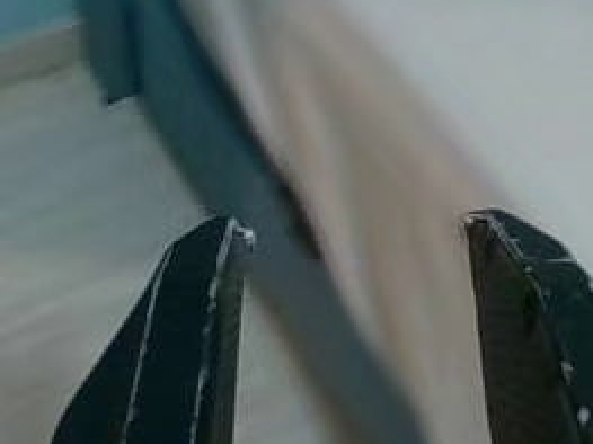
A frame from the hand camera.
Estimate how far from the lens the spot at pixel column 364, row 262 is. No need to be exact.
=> Maybe 0.60 m.
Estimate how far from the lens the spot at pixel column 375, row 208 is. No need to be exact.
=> Maybe 0.57 m.
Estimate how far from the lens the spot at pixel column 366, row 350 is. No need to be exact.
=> Maybe 0.70 m.
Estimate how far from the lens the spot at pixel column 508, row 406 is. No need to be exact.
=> Maybe 0.10 m.
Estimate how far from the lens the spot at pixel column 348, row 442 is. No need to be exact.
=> Maybe 0.87 m.
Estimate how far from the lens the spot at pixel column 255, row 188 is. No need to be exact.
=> Maybe 0.76 m.
